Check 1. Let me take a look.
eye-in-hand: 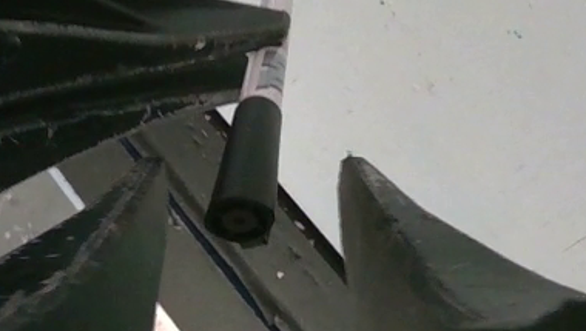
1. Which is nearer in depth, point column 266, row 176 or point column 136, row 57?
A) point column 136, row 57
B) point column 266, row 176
B
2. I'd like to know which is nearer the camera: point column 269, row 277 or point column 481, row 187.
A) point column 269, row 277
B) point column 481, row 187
B
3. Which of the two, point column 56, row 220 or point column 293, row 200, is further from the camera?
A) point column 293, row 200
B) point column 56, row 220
B
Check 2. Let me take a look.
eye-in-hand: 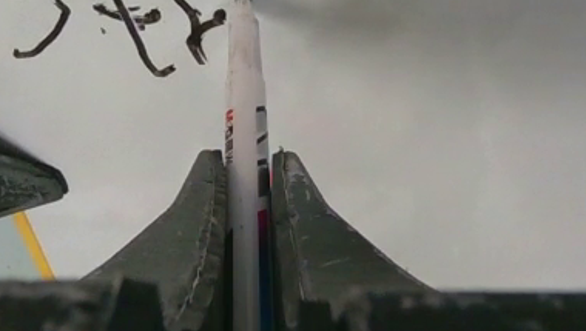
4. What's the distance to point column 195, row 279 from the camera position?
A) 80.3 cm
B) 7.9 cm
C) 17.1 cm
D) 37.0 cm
B
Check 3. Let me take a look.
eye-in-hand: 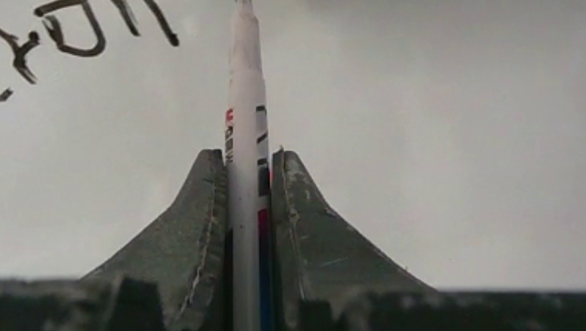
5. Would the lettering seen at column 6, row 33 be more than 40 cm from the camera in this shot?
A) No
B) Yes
A
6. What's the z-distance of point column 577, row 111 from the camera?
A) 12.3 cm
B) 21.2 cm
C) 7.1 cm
B
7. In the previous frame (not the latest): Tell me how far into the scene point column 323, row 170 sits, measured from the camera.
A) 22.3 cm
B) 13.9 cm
A
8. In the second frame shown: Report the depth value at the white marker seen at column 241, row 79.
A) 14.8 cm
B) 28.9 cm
A
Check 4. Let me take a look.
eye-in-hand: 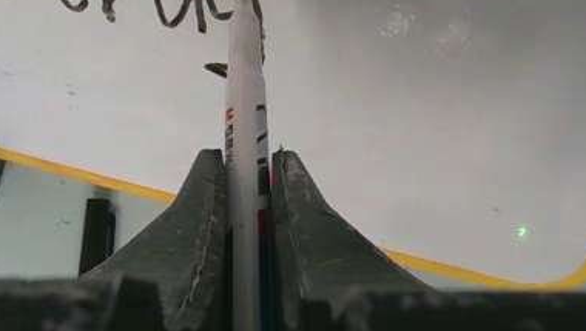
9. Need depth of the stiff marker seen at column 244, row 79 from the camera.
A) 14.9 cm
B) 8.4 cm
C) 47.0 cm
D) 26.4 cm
A
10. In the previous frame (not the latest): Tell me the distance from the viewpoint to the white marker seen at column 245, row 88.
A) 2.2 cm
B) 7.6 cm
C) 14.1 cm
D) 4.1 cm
C
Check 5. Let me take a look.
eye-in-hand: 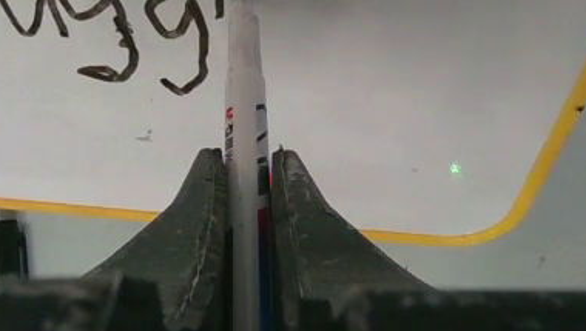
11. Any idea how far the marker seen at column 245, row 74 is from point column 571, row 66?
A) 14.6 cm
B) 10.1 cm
B
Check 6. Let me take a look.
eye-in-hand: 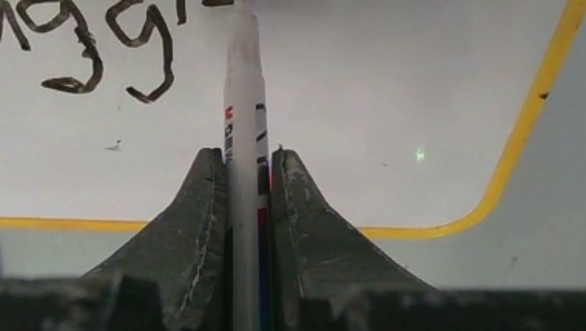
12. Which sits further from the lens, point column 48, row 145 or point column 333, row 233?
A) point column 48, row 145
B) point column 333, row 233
A
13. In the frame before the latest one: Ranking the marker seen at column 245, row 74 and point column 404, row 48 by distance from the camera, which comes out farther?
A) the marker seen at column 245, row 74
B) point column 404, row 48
B
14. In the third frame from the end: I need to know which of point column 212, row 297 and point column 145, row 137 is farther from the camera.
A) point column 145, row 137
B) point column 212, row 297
A
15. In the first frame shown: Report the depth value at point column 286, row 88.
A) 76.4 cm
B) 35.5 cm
B
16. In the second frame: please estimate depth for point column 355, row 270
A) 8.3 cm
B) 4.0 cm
A
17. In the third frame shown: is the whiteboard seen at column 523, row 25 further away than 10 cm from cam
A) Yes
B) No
A
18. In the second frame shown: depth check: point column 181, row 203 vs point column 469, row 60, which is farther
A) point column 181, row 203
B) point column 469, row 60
B
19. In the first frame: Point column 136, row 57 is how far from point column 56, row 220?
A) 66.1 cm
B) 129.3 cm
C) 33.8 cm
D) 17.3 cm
C
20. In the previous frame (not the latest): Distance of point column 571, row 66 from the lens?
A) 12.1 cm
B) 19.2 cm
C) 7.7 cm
B
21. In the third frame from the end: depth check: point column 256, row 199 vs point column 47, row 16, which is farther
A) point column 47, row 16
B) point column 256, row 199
A
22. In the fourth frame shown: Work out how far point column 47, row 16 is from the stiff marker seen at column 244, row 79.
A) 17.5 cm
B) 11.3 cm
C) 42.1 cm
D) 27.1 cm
B
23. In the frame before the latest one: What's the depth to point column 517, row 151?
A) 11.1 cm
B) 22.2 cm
B
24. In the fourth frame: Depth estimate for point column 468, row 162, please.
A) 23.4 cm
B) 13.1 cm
A
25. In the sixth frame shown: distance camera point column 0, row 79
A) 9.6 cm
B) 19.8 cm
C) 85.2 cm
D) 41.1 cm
B
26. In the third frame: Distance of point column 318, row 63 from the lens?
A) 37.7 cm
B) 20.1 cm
B
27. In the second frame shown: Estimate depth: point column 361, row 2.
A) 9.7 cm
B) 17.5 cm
B
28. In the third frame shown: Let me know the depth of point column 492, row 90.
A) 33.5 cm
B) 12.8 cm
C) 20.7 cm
C
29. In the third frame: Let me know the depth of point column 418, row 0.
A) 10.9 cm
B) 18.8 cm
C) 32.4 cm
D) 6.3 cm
B
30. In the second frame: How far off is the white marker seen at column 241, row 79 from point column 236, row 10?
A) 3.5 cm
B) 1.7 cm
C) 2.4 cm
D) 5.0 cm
A
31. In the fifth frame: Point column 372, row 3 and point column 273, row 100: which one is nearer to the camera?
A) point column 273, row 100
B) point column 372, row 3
B
